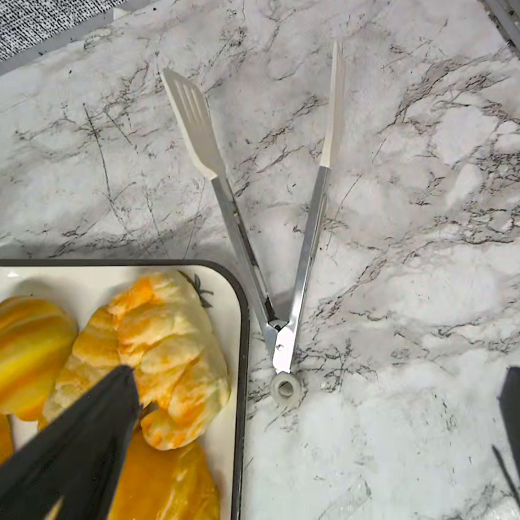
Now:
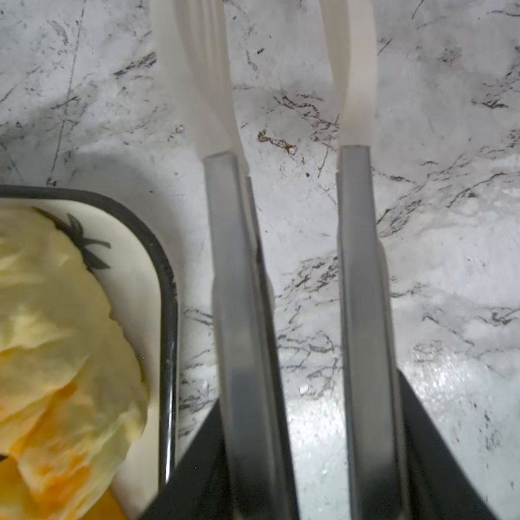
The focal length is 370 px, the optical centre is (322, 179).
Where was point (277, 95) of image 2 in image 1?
[303, 206]
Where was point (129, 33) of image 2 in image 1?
[229, 181]
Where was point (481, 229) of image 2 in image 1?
[424, 275]
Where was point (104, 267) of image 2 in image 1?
[209, 306]
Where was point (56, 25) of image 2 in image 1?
[194, 180]
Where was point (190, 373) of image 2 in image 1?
[254, 374]
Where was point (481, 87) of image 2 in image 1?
[414, 194]
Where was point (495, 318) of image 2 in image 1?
[440, 333]
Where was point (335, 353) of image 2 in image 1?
[341, 359]
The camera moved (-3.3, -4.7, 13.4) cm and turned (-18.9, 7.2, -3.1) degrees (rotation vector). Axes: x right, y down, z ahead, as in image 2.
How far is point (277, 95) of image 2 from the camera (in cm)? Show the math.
Same point in image 1: (303, 206)
Lens distortion: small, but non-square pixels can throw off triangulation
Estimated depth ≈ 17.0 cm
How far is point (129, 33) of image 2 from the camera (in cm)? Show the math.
Same point in image 1: (229, 181)
Lens distortion: small, but non-square pixels can throw off triangulation
Estimated depth ≈ 16.8 cm
